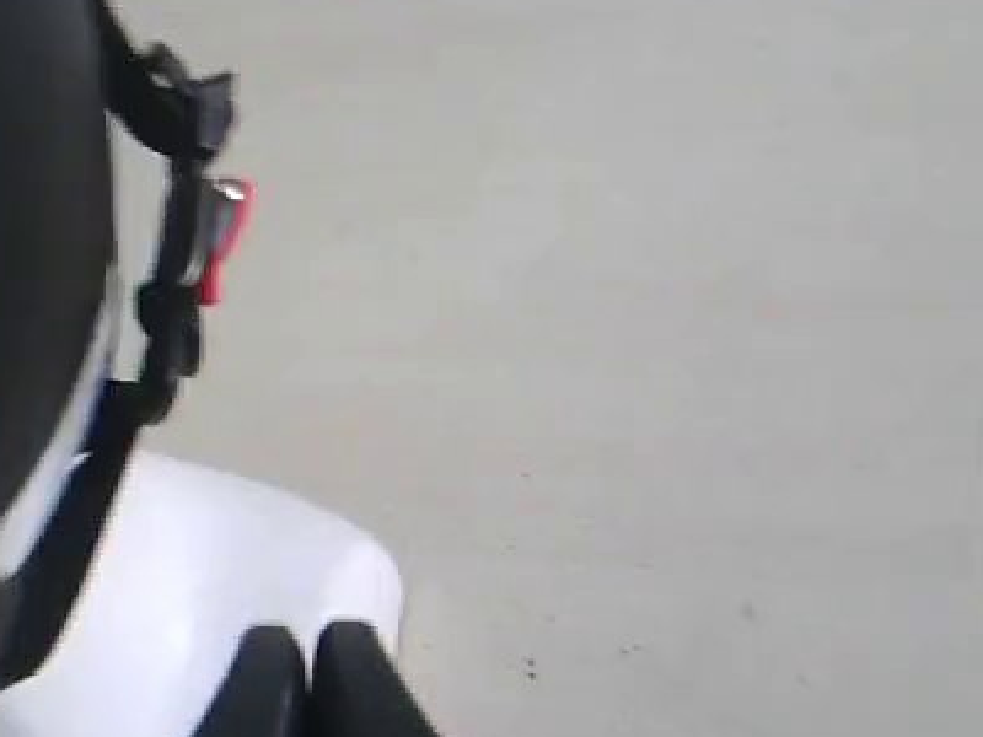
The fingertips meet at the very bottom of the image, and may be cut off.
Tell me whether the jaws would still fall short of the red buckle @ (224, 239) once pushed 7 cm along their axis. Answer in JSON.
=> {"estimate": true}
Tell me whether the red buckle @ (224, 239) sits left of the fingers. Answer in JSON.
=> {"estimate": true}
